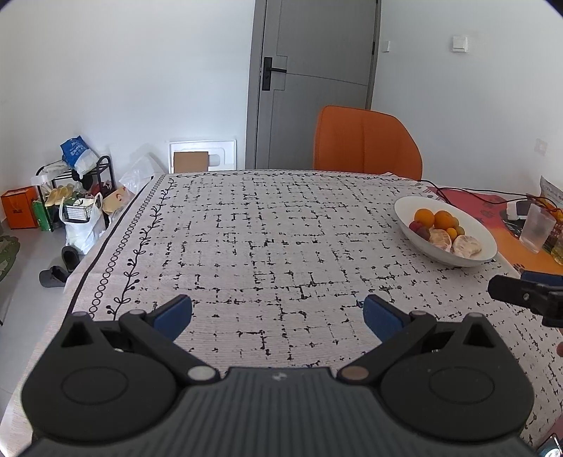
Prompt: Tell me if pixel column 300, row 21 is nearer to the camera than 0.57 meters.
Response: no

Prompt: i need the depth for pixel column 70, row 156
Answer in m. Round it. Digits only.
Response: 1.28

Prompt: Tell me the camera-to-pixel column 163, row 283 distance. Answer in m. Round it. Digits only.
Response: 0.27

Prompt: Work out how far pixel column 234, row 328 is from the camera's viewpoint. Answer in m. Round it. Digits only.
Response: 0.24

